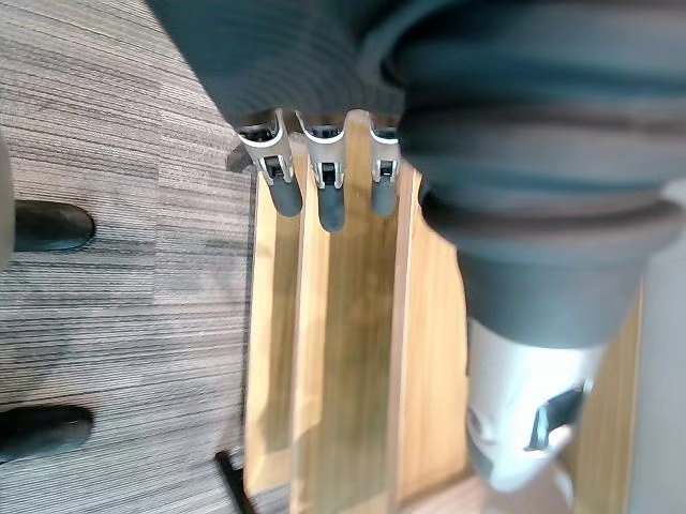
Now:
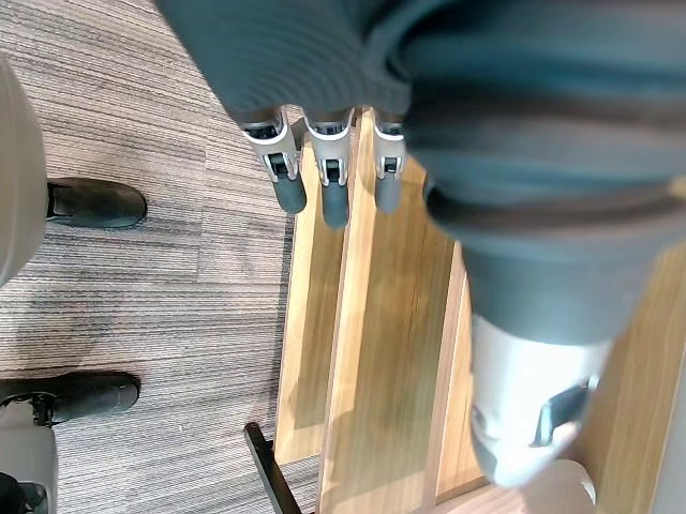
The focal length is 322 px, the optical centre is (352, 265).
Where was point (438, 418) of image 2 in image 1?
[395, 415]
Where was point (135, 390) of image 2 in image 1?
[88, 424]
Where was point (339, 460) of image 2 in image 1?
[309, 479]
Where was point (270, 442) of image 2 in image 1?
[240, 471]
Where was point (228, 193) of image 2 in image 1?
[184, 210]
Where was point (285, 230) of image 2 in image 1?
[247, 246]
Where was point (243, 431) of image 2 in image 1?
[212, 461]
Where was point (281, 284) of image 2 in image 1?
[245, 302]
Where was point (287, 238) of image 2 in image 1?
[249, 254]
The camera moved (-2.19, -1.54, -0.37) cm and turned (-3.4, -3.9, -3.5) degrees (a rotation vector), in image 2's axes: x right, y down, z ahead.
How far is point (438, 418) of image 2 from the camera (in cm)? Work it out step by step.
In image 1: (395, 415)
Lens distortion: small
Without the rotation = (395, 415) rotated by (3.4, 3.9, 3.5) degrees = (408, 397)
Parallax in x = 408 − 438 = -30 px
Pixels from centre = 408 − 352 = 56 px
Depth = (focal length × move right − pixels from centre × move ahead) / parallax = (322 × (-2.19) − 56 × (-0.37)) / (-30) = (-705.18 − (-20.72)) / (-30) = -684.46 / (-30) = 22.8 cm
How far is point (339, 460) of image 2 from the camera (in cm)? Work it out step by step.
In image 1: (309, 479)
Lens distortion: small
Without the rotation = (309, 479) rotated by (3.4, 3.9, 3.5) degrees = (320, 449)
Parallax in x = 320 − 339 = -19 px
Pixels from centre = 320 − 352 = -32 px
Depth = (focal length × move right − pixels from centre × move ahead) / parallax = (322 × (-2.19) − (-32) × (-0.37)) / (-19) = (-705.18 − 11.84) / (-19) = -717.02 / (-19) = 37.7 cm
